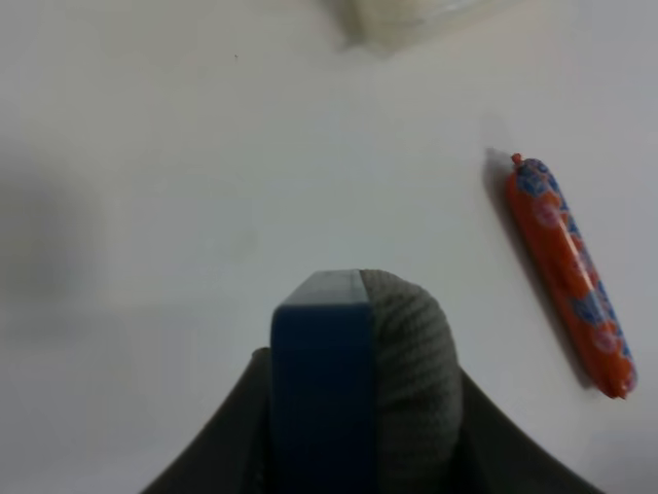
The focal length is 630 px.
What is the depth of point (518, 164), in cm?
36.0
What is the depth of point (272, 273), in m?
0.283
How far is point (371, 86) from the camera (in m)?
0.314
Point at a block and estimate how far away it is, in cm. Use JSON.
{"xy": [365, 372], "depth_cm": 8.0}
